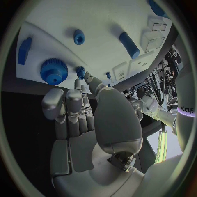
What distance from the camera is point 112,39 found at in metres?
0.071

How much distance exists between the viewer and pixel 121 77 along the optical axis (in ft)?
0.786

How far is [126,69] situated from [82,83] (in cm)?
17.0

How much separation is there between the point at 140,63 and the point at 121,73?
0.084 metres

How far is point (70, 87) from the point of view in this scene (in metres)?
0.182

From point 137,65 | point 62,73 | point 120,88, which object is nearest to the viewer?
point 62,73

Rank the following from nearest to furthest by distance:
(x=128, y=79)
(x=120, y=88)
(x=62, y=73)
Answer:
(x=62, y=73) < (x=128, y=79) < (x=120, y=88)

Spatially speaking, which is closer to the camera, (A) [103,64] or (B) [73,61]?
(B) [73,61]

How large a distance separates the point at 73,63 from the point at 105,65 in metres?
0.086

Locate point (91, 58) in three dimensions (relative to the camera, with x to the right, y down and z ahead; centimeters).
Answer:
(-1.0, -6.5, 9.9)

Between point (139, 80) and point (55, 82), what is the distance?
63.0cm

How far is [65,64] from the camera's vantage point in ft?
0.317

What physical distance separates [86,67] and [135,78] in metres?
0.409

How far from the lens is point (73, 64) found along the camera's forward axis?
108mm

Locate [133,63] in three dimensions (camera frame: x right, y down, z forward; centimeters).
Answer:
(12.8, -9.9, 15.7)

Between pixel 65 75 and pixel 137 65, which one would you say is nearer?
pixel 65 75

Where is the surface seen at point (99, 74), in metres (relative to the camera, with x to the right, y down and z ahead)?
(0.010, -0.065, 0.176)

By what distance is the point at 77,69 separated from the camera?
0.120 meters

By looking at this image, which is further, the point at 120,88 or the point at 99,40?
the point at 120,88

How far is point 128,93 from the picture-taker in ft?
5.012

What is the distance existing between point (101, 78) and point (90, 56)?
11.6cm

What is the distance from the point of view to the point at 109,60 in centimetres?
12.5

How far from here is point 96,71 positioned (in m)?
0.158
